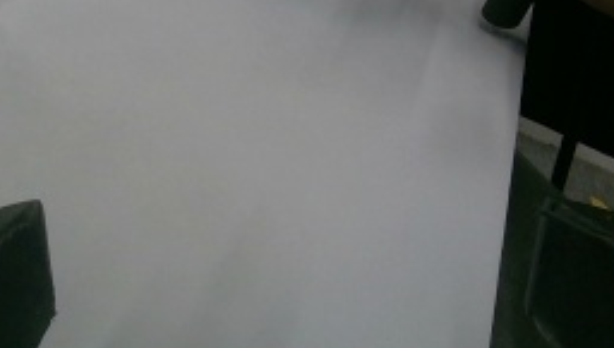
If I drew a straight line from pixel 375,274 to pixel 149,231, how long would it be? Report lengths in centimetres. 7.6 centimetres.
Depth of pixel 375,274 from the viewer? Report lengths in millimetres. 179 millimetres.
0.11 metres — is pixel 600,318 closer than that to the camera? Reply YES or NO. YES.
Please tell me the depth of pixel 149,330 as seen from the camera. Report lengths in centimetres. 13.7 centimetres.
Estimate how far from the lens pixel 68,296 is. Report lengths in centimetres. 13.4 centimetres.
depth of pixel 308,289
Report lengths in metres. 0.165 metres.
